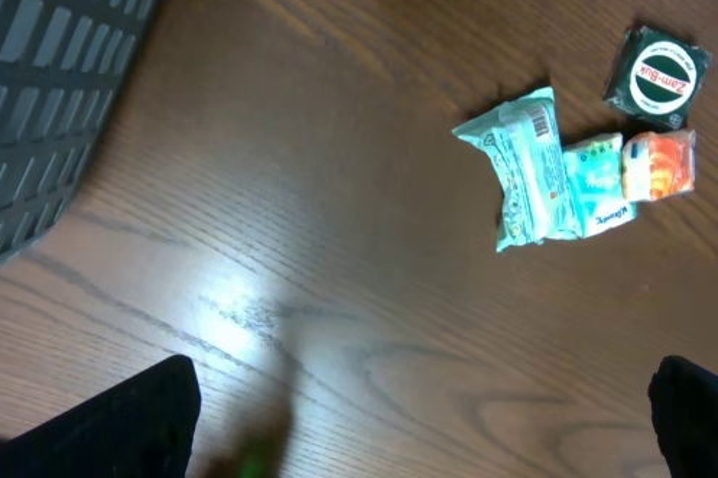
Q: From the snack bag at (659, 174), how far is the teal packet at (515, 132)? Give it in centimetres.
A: 11.9 centimetres
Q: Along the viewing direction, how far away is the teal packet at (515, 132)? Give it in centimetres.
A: 34.5 centimetres
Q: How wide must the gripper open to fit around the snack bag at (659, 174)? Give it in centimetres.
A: 5.8 centimetres
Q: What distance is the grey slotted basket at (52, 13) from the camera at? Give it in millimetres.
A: 200 millimetres
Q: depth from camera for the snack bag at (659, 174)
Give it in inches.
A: 14.1 inches
